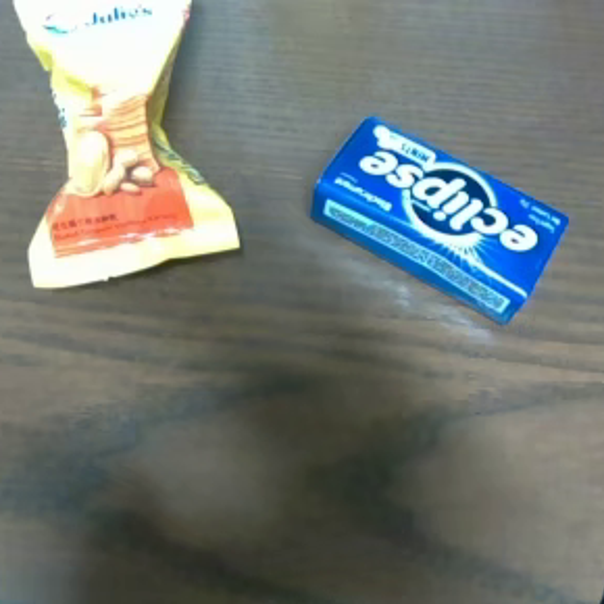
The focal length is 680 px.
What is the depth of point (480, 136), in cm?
25.7
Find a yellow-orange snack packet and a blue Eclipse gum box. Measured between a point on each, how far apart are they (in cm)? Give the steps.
Yellow-orange snack packet: pixel (136, 215), depth ≈ 21.0 cm
Blue Eclipse gum box: pixel (419, 207), depth ≈ 21.5 cm
Offset in the image plane ≈ 8.9 cm
Depth offset = 21.5 - 21.0 = 0.5 cm
Total distance = √(offset in the image plane² + depth offset²) = √(8.9² + 0.5²) = 8.9 cm
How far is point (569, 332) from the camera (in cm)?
22.6
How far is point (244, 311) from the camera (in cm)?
22.4
